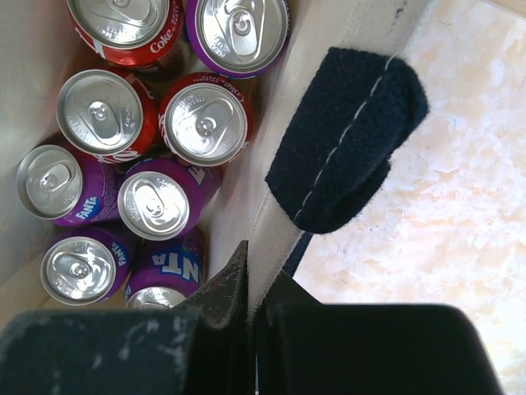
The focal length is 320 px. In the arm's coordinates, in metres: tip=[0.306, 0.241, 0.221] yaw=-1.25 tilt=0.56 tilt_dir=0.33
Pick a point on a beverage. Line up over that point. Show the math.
Beverage: pixel (107, 109)
Spot straight below the gripper: (257, 159)
Error right in the picture ≈ -0.097 m
Error up in the picture ≈ 0.056 m
Picture right, in the arm's axes = (cos(yaw), sin(yaw)) = (cos(-1.25), sin(-1.25)) = (0.315, -0.949)
Picture up, in the arm's axes = (-sin(yaw), cos(yaw)) = (0.949, 0.315)
Move = error right · picture right + error up · picture up = -0.097 · (0.315, -0.949) + 0.056 · (0.949, 0.315) = (0.023, 0.110) m
Goal = tip + move = (0.306, 0.241) + (0.023, 0.110) = (0.329, 0.351) m
Length of the move = √(0.023² + 0.110²) = 0.112 m
Lined up before moving (within 0.02 m)? 0.112 ≥ 0.02, so no
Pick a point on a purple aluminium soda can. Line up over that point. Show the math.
Purple aluminium soda can: pixel (167, 275)
Spot straight below the gripper: (257, 159)
Error right in the picture ≈ -0.073 m
Error up in the picture ≈ -0.076 m
Picture right, in the arm's axes = (cos(yaw), sin(yaw)) = (cos(-1.25), sin(-1.25)) = (0.315, -0.949)
Picture up, in the arm's axes = (-sin(yaw), cos(yaw)) = (0.949, 0.315)
Move = error right · picture right + error up · picture up = -0.073 · (0.315, -0.949) + (-0.076) · (0.949, 0.315) = (-0.095, 0.045) m
Goal = tip + move = (0.306, 0.241) + (-0.095, 0.045) = (0.211, 0.286) m
Length of the move = √((-0.095)² + 0.045²) = 0.105 m
Lined up before moving (within 0.02 m)? 0.105 ≥ 0.02, so no
